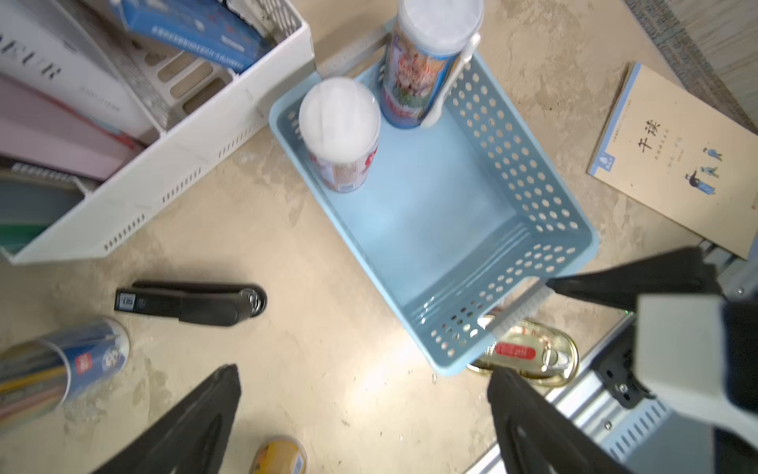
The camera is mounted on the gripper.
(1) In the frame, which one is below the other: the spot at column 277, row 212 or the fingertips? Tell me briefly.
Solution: The fingertips appear below the spot at column 277, row 212 in the frame.
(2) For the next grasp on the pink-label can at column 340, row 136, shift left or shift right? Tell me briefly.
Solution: Left!
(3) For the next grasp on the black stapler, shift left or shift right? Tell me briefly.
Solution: Left!
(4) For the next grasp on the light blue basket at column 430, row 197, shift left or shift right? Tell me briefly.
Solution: Right!
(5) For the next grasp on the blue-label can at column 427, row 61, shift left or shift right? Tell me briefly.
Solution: Right!
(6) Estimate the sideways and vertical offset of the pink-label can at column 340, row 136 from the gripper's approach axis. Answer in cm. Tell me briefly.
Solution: It's 2.0 centimeters left and 5.6 centimeters up.
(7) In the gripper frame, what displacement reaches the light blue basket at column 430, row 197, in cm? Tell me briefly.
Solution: Go 8.1 centimeters right, 3.0 centimeters down and 25.8 centimeters forward.
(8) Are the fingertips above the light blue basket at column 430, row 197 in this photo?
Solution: No.
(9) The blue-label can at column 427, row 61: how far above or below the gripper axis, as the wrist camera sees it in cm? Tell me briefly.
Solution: Jog 10.5 centimeters up.
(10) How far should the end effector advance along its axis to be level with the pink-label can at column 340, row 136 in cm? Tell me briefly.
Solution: Looks like 15.1 centimeters.
